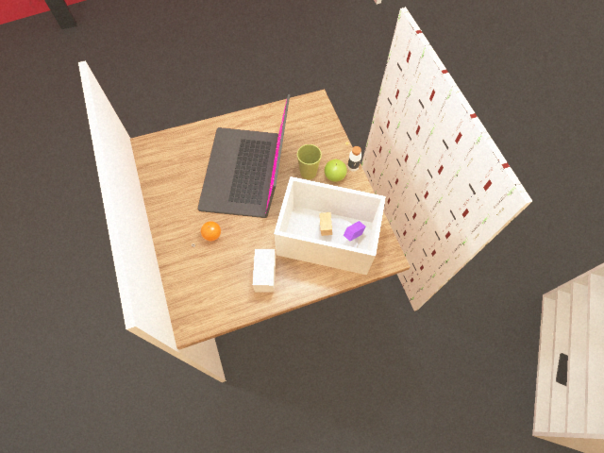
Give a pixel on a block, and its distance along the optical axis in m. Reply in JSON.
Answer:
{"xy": [264, 270], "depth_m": 1.280}

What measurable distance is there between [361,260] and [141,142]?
0.926 metres

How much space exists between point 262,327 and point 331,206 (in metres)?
1.047

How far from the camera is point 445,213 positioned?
159.0cm

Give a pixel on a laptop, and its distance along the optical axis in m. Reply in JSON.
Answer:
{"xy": [243, 171], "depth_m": 1.499}

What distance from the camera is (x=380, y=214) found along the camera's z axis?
125.6cm

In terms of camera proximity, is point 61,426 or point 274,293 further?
point 61,426

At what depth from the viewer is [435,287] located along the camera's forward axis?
1886mm

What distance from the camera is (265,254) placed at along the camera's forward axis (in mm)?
1302

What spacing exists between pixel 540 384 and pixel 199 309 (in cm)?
177.7

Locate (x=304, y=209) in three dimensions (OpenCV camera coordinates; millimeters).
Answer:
(8, -57, 1448)

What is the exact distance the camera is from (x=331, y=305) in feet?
7.390

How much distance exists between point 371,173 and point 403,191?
1.206 feet

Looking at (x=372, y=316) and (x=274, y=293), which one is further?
(x=372, y=316)

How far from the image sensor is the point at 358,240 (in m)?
1.385

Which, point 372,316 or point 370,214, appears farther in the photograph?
point 372,316

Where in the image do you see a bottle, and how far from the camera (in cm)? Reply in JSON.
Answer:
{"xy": [354, 159], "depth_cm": 145.4}

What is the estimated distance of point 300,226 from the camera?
1.422m

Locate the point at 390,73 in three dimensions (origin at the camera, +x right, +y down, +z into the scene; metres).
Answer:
(0.356, -0.618, 1.686)

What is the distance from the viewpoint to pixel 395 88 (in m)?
1.677
